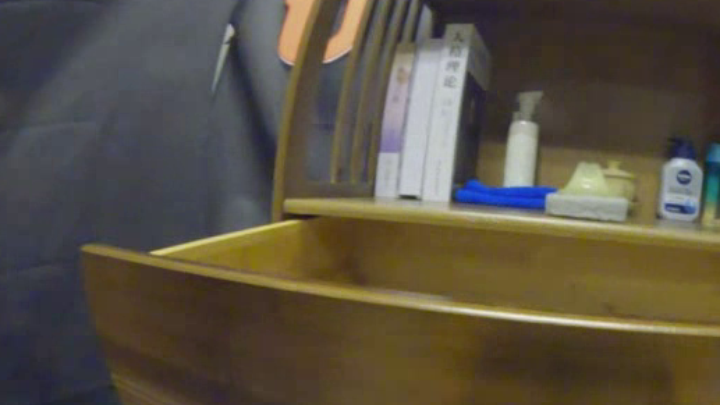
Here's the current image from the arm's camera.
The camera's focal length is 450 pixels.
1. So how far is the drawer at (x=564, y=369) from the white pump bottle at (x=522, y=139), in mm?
Close to 552 millimetres.
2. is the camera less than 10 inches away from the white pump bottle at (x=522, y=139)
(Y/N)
N
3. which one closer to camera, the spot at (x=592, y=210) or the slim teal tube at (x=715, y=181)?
The spot at (x=592, y=210), it seems.
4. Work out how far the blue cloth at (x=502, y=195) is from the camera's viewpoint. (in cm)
About 52.5 centimetres.
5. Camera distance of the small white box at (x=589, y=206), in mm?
I'd say 331 millimetres.
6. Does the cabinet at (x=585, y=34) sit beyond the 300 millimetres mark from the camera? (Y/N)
Y
